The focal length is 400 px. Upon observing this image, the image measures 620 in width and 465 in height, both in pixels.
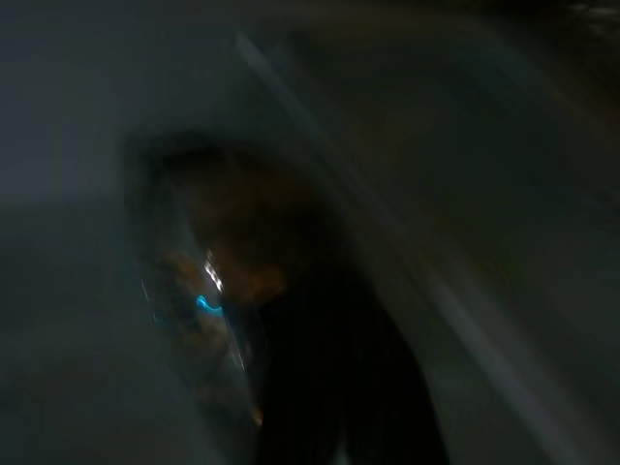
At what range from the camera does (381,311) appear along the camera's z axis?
0.080 meters
